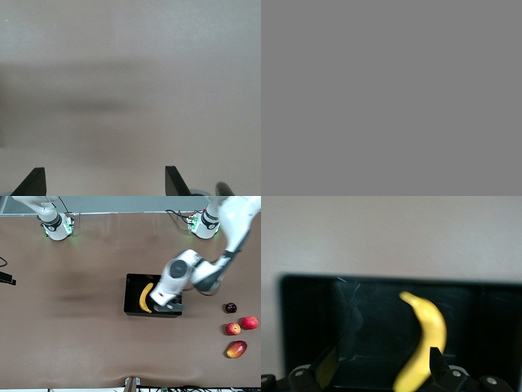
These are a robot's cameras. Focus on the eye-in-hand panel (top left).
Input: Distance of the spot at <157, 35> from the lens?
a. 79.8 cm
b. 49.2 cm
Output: b
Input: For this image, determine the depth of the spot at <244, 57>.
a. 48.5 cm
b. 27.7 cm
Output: a
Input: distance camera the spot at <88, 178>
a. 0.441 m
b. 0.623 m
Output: b
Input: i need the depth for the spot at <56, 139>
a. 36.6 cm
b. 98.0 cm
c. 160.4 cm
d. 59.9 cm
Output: d
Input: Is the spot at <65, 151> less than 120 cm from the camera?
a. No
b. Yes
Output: b
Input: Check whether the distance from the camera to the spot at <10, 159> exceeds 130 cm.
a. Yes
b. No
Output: b
